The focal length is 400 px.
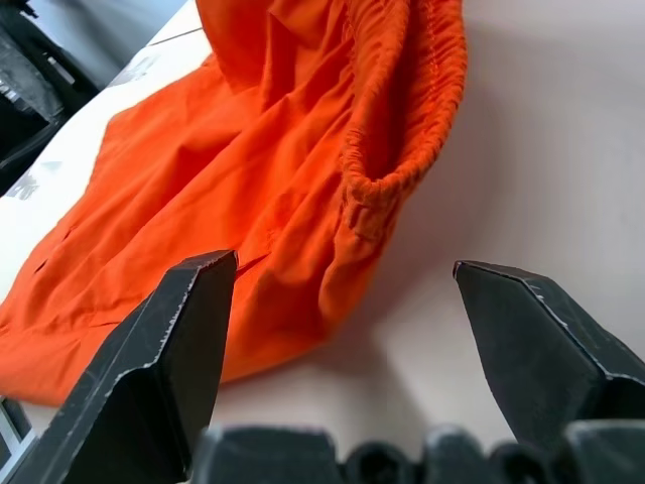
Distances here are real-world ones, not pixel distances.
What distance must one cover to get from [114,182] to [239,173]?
0.466 ft

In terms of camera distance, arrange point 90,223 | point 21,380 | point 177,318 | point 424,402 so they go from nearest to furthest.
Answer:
point 177,318
point 424,402
point 21,380
point 90,223

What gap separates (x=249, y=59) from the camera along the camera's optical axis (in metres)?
0.262

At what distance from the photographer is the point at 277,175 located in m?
0.188

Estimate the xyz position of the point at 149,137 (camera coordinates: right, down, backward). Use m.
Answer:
(-0.135, -0.081, -0.316)

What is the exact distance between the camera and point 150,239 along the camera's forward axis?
0.203m

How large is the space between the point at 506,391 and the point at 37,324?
233mm

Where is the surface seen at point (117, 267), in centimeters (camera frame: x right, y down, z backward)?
(-10.2, 1.5, -20.1)

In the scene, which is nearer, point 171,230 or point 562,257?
point 562,257

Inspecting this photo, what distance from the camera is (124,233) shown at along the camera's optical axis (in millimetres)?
225

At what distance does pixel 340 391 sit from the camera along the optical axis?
117mm

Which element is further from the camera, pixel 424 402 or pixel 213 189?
pixel 213 189

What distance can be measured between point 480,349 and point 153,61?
564mm

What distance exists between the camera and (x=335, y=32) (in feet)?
0.682

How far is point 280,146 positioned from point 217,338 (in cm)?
13.4

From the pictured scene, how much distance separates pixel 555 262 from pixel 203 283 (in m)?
0.099

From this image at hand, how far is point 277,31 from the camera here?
227 millimetres

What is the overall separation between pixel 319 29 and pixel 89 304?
18.7 cm

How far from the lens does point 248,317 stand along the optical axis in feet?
0.395

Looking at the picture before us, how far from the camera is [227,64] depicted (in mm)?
267

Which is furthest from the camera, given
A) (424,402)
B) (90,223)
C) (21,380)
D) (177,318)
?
(90,223)

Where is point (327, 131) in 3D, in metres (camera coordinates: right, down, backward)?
(0.004, -0.048, -0.177)

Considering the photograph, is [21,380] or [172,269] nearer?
[172,269]
